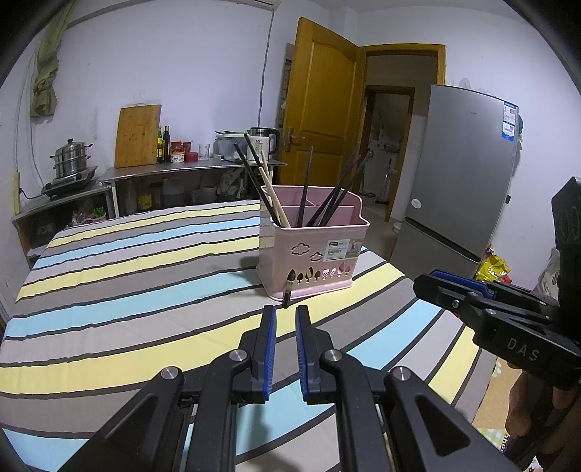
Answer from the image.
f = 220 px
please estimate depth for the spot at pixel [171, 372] 6.5 cm
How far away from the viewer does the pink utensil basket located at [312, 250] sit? 29.1 cm
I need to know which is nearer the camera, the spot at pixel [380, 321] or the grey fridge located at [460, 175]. the spot at pixel [380, 321]
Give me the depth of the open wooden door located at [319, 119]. 151.1 cm
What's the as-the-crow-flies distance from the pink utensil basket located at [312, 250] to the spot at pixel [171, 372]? 24.3 cm
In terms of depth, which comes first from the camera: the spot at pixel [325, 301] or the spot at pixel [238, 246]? the spot at pixel [325, 301]
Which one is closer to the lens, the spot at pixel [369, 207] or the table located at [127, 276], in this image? the table located at [127, 276]
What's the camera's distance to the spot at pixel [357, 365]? 7.0 cm
